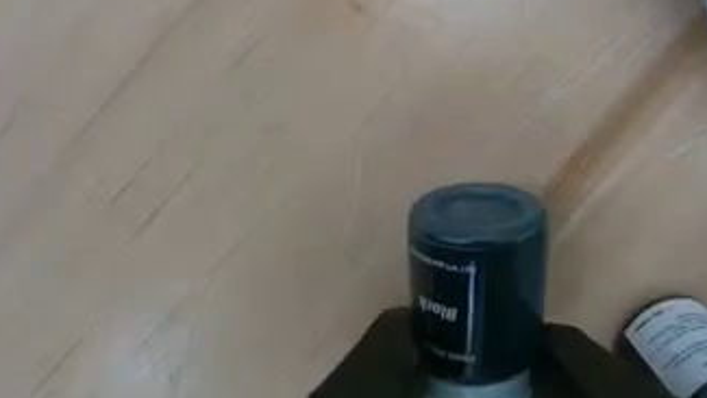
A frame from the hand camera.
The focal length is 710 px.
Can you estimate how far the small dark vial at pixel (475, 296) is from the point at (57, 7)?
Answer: Approximately 6.2 centimetres
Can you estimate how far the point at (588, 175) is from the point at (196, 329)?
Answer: Approximately 6.4 centimetres
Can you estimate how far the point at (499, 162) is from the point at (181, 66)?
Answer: Approximately 4.6 centimetres
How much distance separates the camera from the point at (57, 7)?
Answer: Approximately 9.0 centimetres
